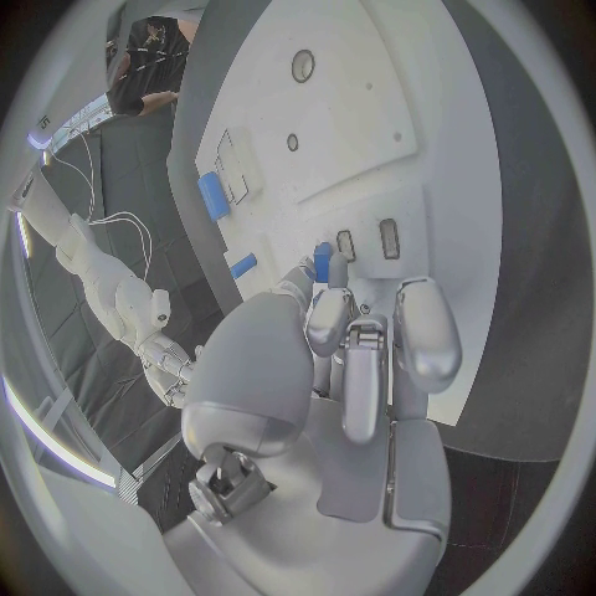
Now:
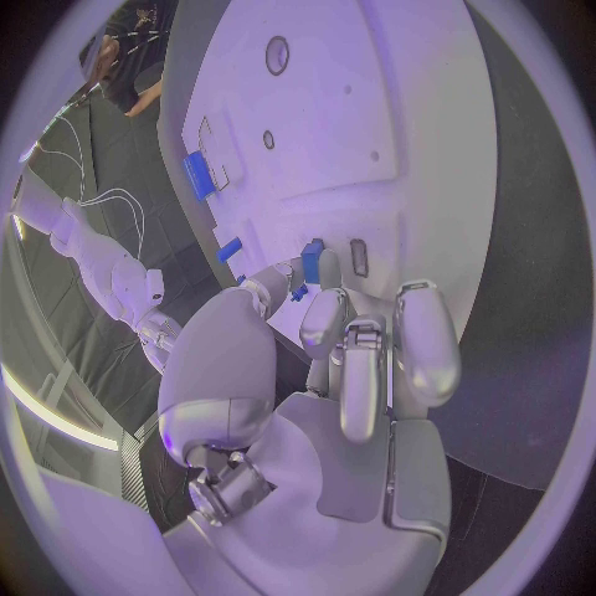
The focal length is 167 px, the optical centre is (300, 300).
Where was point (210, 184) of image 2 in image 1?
[225, 203]
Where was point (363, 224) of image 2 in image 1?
[390, 203]
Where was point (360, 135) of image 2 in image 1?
[382, 121]
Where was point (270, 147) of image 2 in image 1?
[293, 149]
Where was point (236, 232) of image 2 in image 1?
[250, 249]
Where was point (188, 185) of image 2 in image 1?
[198, 214]
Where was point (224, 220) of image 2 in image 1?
[236, 241]
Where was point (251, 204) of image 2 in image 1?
[268, 215]
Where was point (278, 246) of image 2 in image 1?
[297, 255]
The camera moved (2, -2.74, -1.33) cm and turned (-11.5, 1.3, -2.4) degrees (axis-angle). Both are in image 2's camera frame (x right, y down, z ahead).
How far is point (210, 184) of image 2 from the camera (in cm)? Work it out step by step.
Same point in image 1: (225, 203)
Lens distortion: too large to triangulate
Depth ≈ 21.1 cm
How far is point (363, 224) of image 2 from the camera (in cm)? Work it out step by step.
Same point in image 1: (390, 203)
Lens distortion: too large to triangulate
Depth ≈ 9.6 cm
